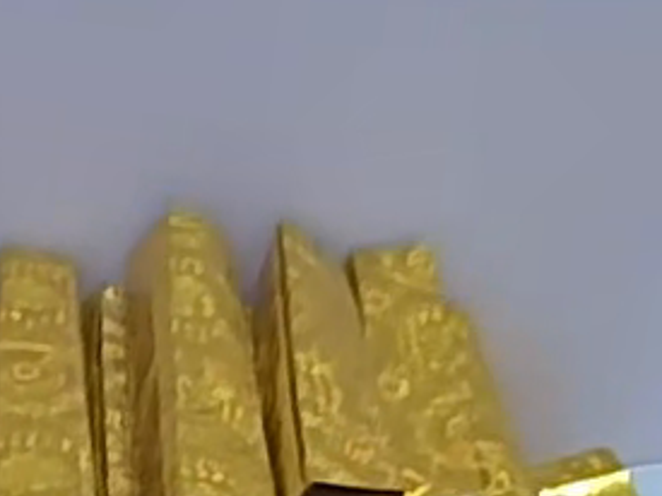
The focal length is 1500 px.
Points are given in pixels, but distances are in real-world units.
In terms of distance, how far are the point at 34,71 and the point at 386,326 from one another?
764 millimetres

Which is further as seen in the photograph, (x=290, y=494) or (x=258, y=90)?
(x=258, y=90)

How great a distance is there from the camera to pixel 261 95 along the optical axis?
1.194 m

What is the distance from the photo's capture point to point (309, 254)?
0.487 meters

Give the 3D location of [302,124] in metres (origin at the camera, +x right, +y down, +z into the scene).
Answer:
(-0.023, -0.097, 1.198)

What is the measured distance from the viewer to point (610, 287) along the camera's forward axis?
110.8cm

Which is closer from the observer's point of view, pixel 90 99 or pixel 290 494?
pixel 290 494

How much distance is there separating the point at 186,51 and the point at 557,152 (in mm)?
297

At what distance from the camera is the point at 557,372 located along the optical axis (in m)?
1.141

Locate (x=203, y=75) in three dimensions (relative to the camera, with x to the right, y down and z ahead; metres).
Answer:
(-0.101, -0.136, 1.194)

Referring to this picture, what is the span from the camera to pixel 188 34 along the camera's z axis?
1186 millimetres

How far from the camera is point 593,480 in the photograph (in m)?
0.521

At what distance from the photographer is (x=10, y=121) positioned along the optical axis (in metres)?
1.181

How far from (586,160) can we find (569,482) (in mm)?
614

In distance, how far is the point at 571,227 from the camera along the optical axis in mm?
1123

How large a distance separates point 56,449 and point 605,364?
2.532ft

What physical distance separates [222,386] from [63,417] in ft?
0.152

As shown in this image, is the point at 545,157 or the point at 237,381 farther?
the point at 545,157

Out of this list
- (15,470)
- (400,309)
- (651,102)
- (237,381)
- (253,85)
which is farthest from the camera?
(253,85)

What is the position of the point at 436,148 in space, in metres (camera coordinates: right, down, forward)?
(0.080, -0.076, 1.171)

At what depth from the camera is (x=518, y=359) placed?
3.776 feet

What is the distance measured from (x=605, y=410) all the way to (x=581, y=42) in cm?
26.5

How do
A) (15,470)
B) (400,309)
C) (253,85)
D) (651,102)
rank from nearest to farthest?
(15,470) → (400,309) → (651,102) → (253,85)
